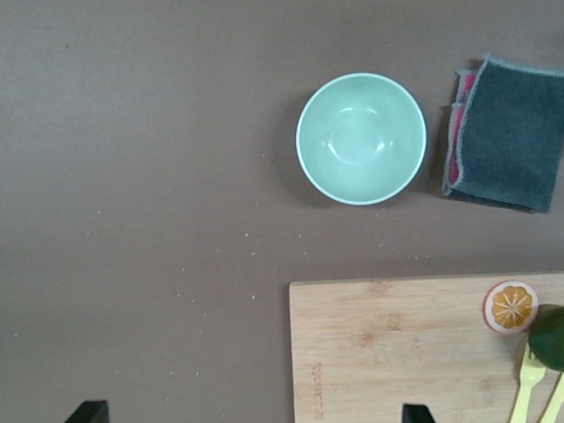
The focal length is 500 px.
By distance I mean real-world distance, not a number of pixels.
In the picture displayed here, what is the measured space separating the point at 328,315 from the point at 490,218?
0.198 m

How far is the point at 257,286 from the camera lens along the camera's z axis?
1.743ft

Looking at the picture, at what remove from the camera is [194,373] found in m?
0.545

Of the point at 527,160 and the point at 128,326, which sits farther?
the point at 128,326

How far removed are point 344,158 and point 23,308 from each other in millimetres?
383

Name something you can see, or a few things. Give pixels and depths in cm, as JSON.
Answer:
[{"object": "cutting board", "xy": [418, 373], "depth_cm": 52.3}]

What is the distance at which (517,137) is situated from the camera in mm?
487

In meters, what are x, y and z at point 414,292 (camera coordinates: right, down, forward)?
(0.139, 0.086, 0.513)

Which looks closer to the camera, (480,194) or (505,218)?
(480,194)

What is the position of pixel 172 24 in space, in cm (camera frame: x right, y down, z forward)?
(-10.9, -18.5, 50.2)

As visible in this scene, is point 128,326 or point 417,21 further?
point 128,326

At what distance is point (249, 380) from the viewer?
544mm

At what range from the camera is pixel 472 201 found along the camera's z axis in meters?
0.512

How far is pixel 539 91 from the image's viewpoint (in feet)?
1.594

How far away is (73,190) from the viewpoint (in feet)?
1.721

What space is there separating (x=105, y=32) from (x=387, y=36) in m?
0.281

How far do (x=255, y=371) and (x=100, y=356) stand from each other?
173mm

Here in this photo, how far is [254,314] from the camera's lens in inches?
21.06
